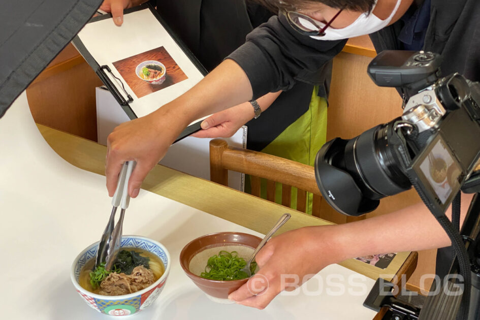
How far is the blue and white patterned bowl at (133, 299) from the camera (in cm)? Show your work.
Endpoints: (70, 275), (168, 275)
Real size ≈ 14.5 cm
Apparent size = 168 - 70 = 98 px
Focal length ≈ 480 px
Distance = focal length × real size / apparent size = 480 × 14.5 / 98 = 71.0 cm
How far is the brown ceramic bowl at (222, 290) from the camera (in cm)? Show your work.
Endpoints: (180, 251), (254, 251)
Real size ≈ 12.4 cm
Apparent size = 254 - 180 = 74 px
Distance = focal length × real size / apparent size = 480 × 12.4 / 74 = 80.4 cm
